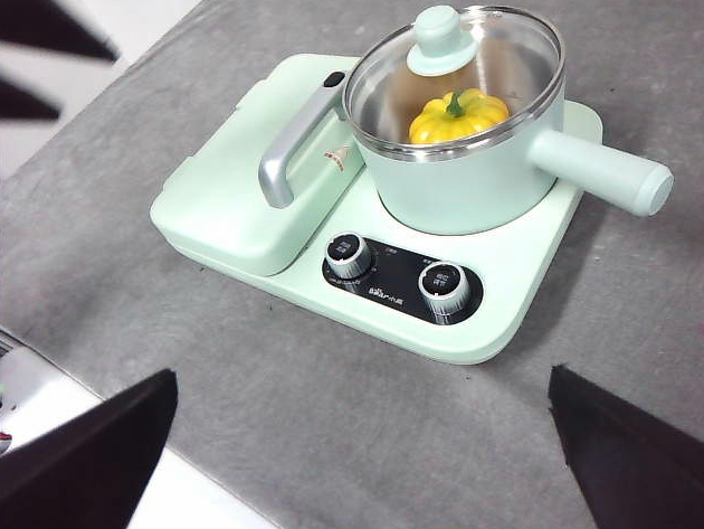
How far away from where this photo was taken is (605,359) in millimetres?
350

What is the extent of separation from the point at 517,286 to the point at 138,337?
37.3 centimetres

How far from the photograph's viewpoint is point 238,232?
422 mm

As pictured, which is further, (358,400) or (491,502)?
(358,400)

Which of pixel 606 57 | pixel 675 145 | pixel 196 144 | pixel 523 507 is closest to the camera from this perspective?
pixel 523 507

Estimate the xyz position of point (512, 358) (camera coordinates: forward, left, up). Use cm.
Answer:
(37.2, -11.9, -7.0)

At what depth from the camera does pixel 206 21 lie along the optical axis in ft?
3.007

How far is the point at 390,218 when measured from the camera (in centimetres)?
42.0

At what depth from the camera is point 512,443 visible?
1.110ft

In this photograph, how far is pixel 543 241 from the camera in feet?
1.178

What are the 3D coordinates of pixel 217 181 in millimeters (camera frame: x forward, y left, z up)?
(468, 124, 76)

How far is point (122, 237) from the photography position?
0.617m

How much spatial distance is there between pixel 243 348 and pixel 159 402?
13.91 inches

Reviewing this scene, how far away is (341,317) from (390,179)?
11.1 cm

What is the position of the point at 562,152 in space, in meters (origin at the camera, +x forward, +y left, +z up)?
(0.319, -0.134, 0.071)

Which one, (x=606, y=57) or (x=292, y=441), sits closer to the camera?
(x=292, y=441)

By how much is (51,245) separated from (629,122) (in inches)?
26.66

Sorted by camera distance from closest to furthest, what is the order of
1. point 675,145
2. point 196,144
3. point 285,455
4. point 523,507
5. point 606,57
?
point 523,507 → point 285,455 → point 675,145 → point 606,57 → point 196,144

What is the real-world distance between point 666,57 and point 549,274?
0.924ft

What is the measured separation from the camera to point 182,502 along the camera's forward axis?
1.288ft

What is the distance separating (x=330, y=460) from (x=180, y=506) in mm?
124

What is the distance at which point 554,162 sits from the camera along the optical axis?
0.323 metres

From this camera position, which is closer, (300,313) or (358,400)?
(358,400)
